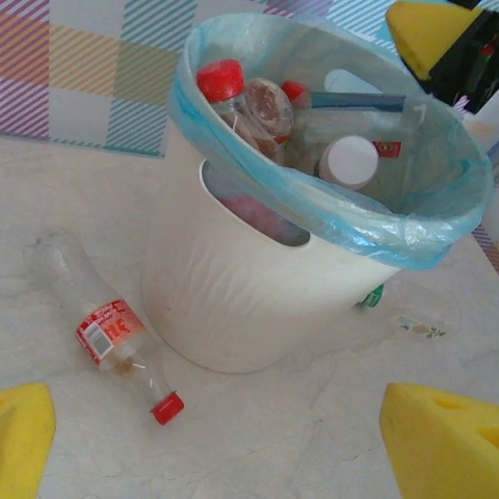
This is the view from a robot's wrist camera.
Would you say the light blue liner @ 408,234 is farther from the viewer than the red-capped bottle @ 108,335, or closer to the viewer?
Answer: closer
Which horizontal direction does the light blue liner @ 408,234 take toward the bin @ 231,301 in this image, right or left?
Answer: left
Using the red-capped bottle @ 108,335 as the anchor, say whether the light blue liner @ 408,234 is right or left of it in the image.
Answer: right
